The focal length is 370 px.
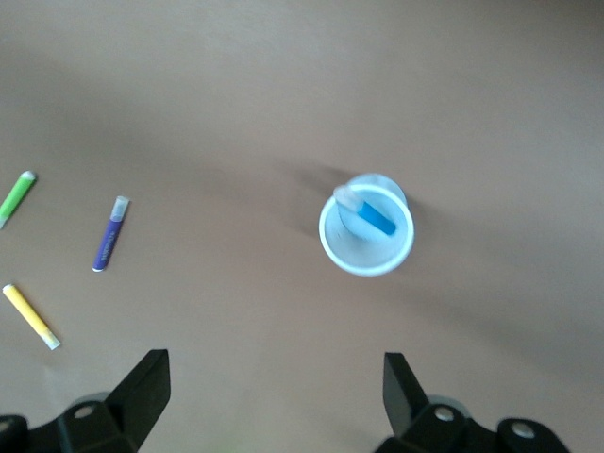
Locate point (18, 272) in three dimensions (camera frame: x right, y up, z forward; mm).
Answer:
(-479, -74, 606)

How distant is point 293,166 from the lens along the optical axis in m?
0.45

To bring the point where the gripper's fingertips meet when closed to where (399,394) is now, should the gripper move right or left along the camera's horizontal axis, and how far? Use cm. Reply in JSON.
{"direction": "right", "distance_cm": 4.3}

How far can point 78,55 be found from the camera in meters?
0.47

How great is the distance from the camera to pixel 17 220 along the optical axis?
0.57 m

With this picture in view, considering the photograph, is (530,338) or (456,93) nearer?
(456,93)

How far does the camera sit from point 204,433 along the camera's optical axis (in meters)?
0.61

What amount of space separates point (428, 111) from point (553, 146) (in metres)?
0.13

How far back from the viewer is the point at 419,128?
40.4 cm

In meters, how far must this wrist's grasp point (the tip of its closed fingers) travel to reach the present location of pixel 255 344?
0.39

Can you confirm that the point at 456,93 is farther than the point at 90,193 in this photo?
No

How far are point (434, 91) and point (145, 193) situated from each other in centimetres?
39.2

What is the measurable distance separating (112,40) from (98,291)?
368 millimetres

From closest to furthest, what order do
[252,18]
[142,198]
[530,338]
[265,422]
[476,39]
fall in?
[476,39]
[252,18]
[530,338]
[142,198]
[265,422]

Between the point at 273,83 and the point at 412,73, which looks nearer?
the point at 412,73

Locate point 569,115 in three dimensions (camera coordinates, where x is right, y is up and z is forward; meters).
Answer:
(0.270, 0.114, 0.368)

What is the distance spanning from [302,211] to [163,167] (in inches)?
7.80

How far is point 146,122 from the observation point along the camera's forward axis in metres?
0.48

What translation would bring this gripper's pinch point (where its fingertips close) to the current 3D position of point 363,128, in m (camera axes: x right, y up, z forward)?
(0.079, 0.173, 0.254)

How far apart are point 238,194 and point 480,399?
16.42 inches

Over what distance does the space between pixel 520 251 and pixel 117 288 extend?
22.16 inches

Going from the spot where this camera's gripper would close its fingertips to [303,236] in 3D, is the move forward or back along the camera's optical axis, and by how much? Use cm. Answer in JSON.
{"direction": "forward", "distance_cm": 30.7}

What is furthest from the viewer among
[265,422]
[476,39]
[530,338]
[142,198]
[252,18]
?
[265,422]

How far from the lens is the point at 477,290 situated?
0.44 m

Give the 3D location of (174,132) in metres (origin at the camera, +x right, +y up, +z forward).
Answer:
(-0.169, 0.124, 0.472)

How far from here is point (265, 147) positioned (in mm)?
450

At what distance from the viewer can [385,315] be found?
47.5 cm
